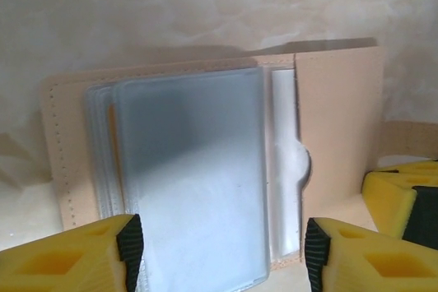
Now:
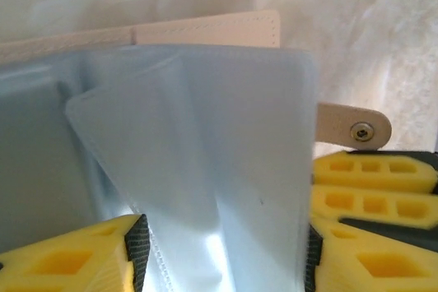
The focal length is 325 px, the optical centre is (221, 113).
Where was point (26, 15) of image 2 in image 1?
[258, 44]
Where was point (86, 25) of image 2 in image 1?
[285, 53]
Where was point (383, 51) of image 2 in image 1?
out of view
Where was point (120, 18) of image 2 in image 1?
[304, 51]
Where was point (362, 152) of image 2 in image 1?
moved
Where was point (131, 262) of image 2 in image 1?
on the gripper
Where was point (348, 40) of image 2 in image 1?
out of view
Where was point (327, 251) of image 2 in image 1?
on the gripper
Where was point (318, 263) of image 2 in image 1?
on the gripper
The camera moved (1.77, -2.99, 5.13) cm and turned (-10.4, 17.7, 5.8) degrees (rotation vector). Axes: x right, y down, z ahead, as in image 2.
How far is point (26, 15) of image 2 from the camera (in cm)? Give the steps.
Same point in image 1: (258, 44)
Lens distortion: small
With the camera's turn undone = (258, 44) rotated by (10.4, -17.7, -5.8) degrees = (145, -21)
Parallax in x = 145 - 26 = 119 px
Pixels from centre = 145 - 221 = -76 px
Depth = (focal length * move right - pixels from centre * move ahead) / parallax = (325 * 1.77 - (-76) * 5.13) / 119 = (575.25 - (-389.88)) / 119 = 965.13 / 119 = 8.1 cm
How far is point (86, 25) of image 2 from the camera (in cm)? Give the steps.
Same point in image 1: (285, 53)
Lens distortion: small
With the camera's turn undone = (285, 53) rotated by (10.4, -17.7, -5.8) degrees = (174, -12)
Parallax in x = 174 - 86 = 88 px
Pixels from centre = 174 - 221 = -47 px
Depth = (focal length * move right - pixels from centre * move ahead) / parallax = (325 * 1.77 - (-47) * 5.13) / 88 = (575.25 - (-241.11)) / 88 = 816.36 / 88 = 9.3 cm
